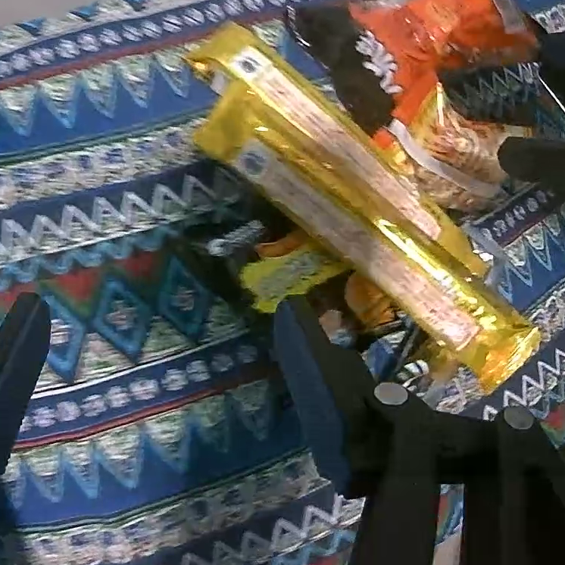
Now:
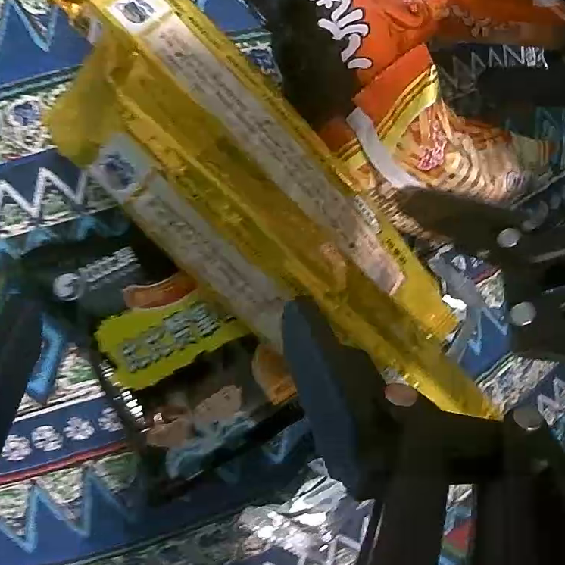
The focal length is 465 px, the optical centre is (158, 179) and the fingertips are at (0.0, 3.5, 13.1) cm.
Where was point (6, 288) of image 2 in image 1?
[169, 257]
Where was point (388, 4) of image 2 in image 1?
[407, 48]
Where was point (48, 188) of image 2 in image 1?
[194, 188]
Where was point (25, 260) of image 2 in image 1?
[181, 237]
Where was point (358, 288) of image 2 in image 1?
[410, 229]
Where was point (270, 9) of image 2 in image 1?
[331, 60]
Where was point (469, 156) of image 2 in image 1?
[472, 140]
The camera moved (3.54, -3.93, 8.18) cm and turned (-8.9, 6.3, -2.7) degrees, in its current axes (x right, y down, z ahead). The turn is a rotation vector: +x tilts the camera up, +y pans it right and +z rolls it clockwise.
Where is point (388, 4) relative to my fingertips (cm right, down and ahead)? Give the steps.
Same point in image 1: (407, 48)
Lens distortion: too large to triangulate
Estimated depth: about 14.3 cm
Right of the camera: about 8.2 cm
Down from the camera: about -6.2 cm
From the fingertips = (right, down, depth) - fingertips = (8.2, -6.2, 14.3) - (0.0, 3.5, 13.1) = (8.2, -9.7, 1.2) cm
Is that point where the fingertips would close? no
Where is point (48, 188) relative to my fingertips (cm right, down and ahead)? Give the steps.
Same point in image 1: (194, 188)
Lens distortion: small
With the camera's turn undone = (194, 188) rotated by (8.9, -6.3, 2.7) degrees = (144, 116)
Parallax in x = 144 - 48 = 96 px
Pixels from centre = 144 - 158 = -14 px
Depth = (focal length * move right - pixels from centre * move ahead) / parallax = (465 * 3.54 - (-14) * 8.18) / 96 = (1646.1 - (-114.52)) / 96 = 1760.62 / 96 = 18.3 cm
Right of the camera = (x - centre x) * depth / focal length = (48 - 158) * 18.3 / 465 = -4.3 cm
Down from the camera = (y - centre y) * depth / focal length = (188 - 179) * 18.3 / 465 = 0.4 cm
From the fingertips = (right, down, depth) - fingertips = (-4.3, 0.4, 18.3) - (0.0, 3.5, 13.1) = (-4.3, -3.1, 5.2) cm
Is that point where the fingertips would close? no
